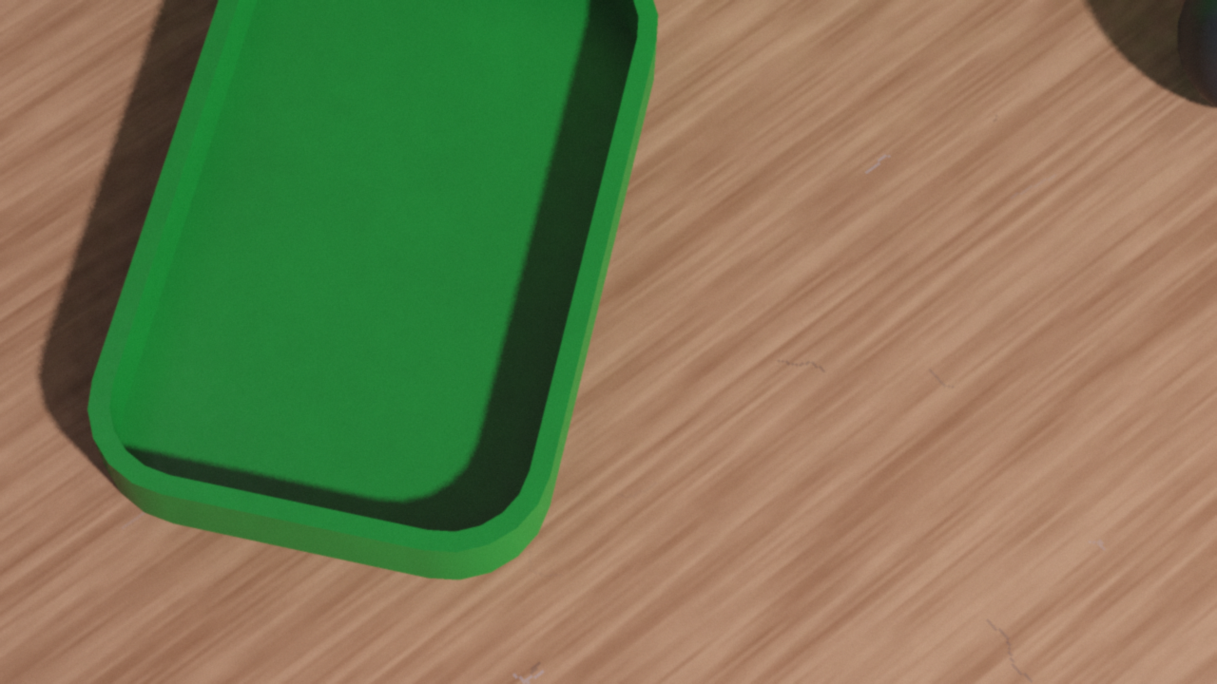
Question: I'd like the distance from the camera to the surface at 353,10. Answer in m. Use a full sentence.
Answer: From the viewpoint of this photo, the surface at 353,10 is 0.650 meters away.

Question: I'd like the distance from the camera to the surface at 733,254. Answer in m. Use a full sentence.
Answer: From the viewpoint of this photo, the surface at 733,254 is 0.627 meters away.

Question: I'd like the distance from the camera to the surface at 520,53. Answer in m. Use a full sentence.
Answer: From the viewpoint of this photo, the surface at 520,53 is 0.646 meters away.

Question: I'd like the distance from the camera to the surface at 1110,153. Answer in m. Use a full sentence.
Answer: From the viewpoint of this photo, the surface at 1110,153 is 0.641 meters away.

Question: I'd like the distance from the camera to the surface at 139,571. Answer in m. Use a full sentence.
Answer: From the viewpoint of this photo, the surface at 139,571 is 0.589 meters away.

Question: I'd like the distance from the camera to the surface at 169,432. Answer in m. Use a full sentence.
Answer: From the viewpoint of this photo, the surface at 169,432 is 0.600 meters away.

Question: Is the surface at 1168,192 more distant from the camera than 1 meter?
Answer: no

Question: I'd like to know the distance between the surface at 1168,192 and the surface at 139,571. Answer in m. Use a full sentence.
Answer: As the crow flies, the surface at 1168,192 to the surface at 139,571 is 0.271 meters.

